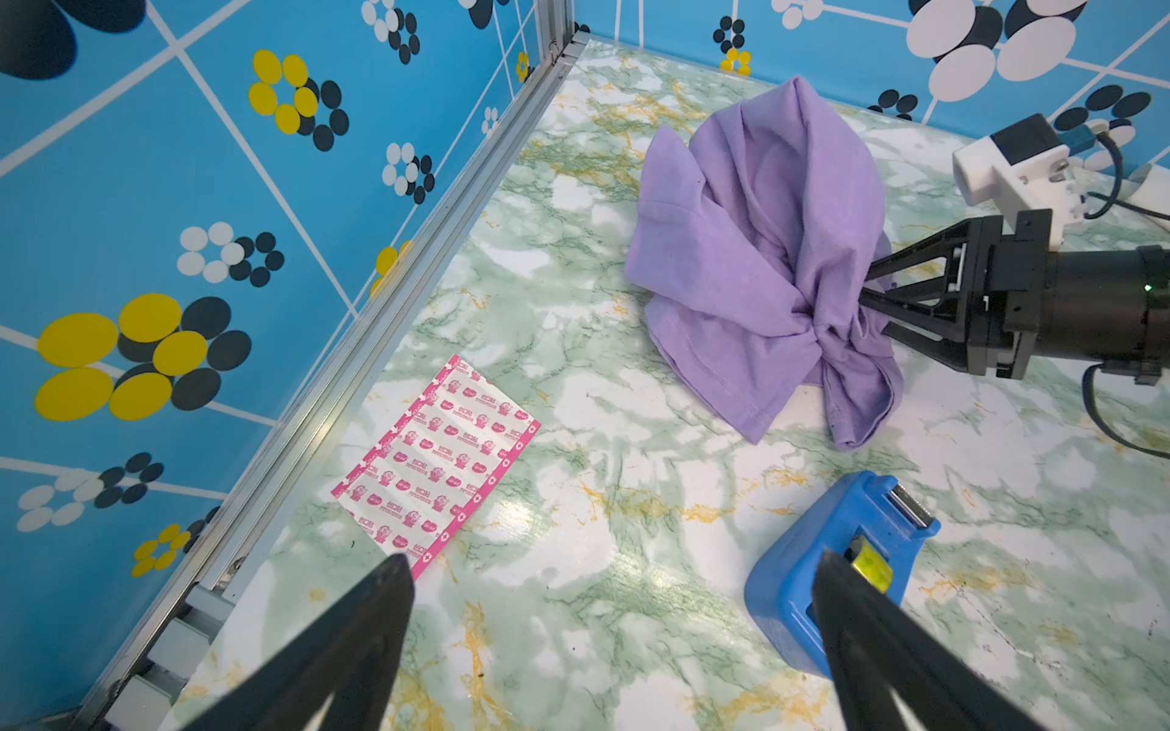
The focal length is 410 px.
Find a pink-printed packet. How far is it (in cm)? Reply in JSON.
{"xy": [440, 460], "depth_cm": 29.0}
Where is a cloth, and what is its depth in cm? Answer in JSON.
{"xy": [757, 245], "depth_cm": 31.7}
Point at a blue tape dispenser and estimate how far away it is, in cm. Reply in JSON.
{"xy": [867, 521], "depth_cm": 25.3}
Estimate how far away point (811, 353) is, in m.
0.301
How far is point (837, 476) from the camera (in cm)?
29.9
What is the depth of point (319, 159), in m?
0.302
